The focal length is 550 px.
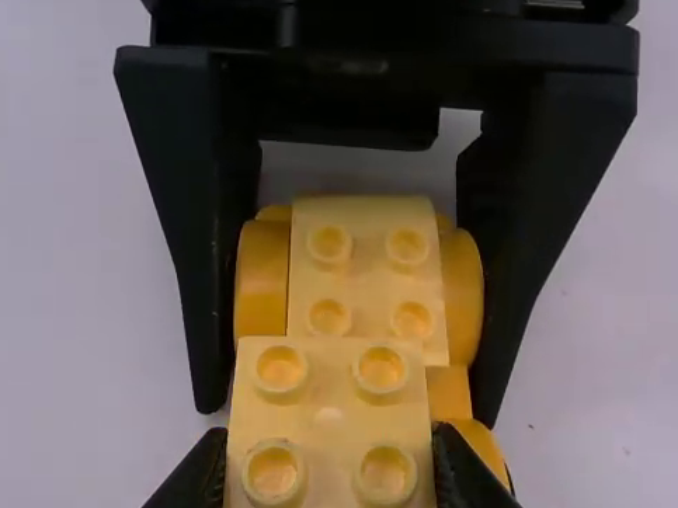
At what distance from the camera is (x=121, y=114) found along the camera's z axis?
0.18 meters

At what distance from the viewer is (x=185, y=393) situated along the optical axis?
13.7 cm

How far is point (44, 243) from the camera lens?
154mm

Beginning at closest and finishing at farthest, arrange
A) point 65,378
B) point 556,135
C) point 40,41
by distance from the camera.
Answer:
point 556,135, point 65,378, point 40,41

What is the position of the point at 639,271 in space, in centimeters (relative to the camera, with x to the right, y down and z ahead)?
(9.1, 0.5, 16.9)

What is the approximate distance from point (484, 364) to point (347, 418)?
0.04 metres

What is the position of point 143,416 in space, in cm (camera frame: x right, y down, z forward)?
(-4.8, 4.0, 13.4)

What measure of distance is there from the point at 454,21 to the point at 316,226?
47mm

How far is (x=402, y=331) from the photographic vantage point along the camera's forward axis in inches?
4.23

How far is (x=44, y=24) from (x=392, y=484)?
0.665 feet

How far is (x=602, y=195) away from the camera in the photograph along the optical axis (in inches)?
7.18

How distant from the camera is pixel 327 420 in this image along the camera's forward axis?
0.284 ft

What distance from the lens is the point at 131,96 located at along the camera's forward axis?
9.9 centimetres

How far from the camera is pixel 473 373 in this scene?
0.401 ft

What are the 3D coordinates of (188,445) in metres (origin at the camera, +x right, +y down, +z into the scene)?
(-0.036, 0.046, 0.131)

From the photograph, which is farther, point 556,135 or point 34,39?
point 34,39

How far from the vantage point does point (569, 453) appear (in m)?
0.14

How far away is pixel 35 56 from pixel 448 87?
0.15m

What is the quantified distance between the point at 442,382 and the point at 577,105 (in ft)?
0.19

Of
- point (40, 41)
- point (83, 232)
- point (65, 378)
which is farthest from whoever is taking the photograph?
point (40, 41)

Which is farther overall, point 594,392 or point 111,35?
point 111,35

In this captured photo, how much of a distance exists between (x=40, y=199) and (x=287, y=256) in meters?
0.09
